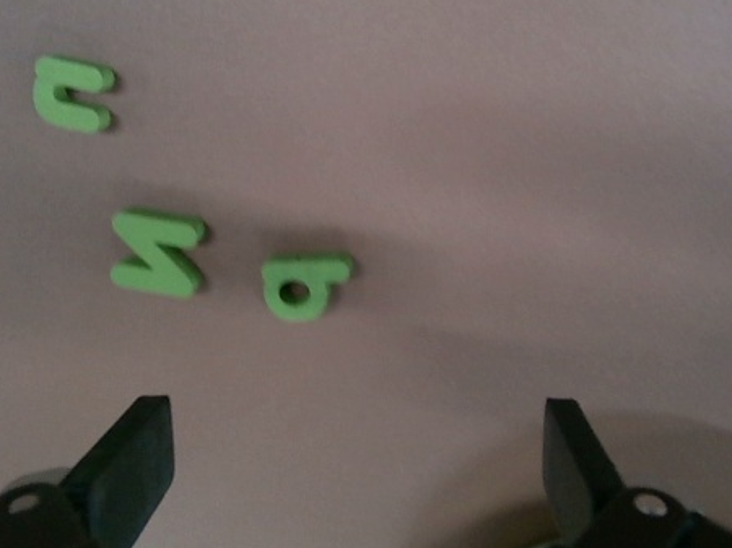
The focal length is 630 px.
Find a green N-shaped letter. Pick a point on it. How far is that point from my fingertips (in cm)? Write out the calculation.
Where the fingertips would meet: pixel (357, 433), depth ~ 16.4 cm
Green N-shaped letter: pixel (158, 236), depth ~ 22.9 cm
Ahead = object depth - fingertip depth = 22.9 - 16.4 = 6.5 cm
Right of the fingertips ~ -7.6 cm
Down from the fingertips ~ -4.7 cm
Straight-line distance = sqrt(ahead**2 + right**2 + down**2) = sqrt(6.5**2 + (-7.6)**2 + (-4.7)**2) = 11.0 cm
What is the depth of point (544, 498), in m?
0.261
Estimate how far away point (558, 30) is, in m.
0.208
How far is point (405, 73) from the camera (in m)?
0.215
